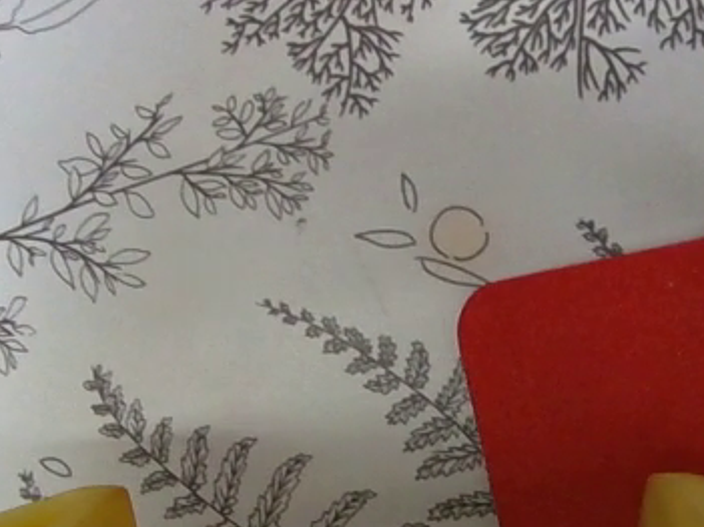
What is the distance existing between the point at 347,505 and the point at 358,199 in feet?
0.135

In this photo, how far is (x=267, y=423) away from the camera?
0.109 m

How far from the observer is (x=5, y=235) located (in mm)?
118

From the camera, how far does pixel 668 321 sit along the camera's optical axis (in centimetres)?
9.4

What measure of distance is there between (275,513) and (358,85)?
2.34 inches

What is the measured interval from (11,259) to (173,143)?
0.103ft

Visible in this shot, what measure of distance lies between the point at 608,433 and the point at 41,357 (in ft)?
0.265

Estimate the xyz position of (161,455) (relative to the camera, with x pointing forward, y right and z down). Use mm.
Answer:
(113, -27, 27)

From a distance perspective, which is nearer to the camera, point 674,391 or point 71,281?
point 674,391

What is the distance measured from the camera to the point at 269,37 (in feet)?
0.352

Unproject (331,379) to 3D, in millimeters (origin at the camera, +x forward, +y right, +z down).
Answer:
(106, -3, 16)

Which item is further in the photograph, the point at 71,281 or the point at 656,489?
the point at 71,281

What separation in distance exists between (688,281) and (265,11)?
66 mm

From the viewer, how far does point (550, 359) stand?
98 mm

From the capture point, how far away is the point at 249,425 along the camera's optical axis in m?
0.109

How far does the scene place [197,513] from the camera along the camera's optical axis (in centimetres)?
11.1

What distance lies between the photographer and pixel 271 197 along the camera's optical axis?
108mm

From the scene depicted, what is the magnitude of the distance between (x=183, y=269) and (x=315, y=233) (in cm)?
2.0

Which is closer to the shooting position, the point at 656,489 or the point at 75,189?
the point at 656,489

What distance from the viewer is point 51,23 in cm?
11.6

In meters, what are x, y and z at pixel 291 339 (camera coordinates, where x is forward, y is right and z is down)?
(0.107, -0.008, 0.010)
